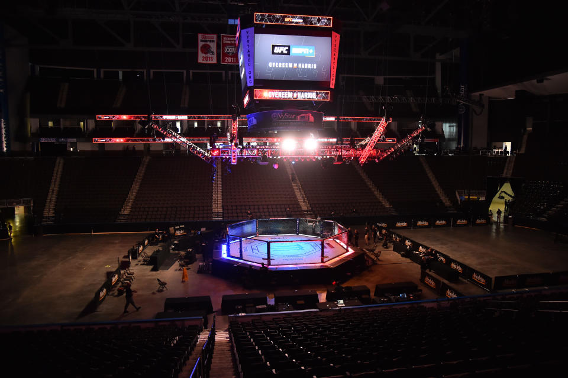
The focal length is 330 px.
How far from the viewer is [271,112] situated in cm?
1345

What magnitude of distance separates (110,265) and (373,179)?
2544cm

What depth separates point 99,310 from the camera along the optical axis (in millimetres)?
13719

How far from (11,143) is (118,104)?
411 inches

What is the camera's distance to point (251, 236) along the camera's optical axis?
22.9m

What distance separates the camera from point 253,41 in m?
12.4

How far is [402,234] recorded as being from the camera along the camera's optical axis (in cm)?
2483

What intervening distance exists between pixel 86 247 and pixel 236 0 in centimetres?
2036

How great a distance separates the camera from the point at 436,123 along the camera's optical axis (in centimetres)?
4300

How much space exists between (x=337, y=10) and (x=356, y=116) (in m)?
11.1

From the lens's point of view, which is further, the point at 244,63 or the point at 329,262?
the point at 329,262

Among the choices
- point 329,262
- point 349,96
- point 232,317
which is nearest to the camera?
point 232,317

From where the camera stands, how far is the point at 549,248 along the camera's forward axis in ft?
70.0

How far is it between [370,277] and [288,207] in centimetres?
1339

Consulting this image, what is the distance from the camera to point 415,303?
41.7ft

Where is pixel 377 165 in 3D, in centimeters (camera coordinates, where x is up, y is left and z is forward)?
(256, -1039, 3681)

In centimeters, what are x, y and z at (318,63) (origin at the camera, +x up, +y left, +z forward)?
(490, -133, 1298)

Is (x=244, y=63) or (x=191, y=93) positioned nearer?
(x=244, y=63)

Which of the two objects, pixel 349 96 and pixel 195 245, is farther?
pixel 349 96

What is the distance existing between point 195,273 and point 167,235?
6.55 m

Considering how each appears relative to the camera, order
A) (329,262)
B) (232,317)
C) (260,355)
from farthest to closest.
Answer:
1. (329,262)
2. (232,317)
3. (260,355)

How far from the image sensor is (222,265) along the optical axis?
57.4 ft

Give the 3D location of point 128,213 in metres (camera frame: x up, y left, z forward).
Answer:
(-2.08, 13.00, 27.80)
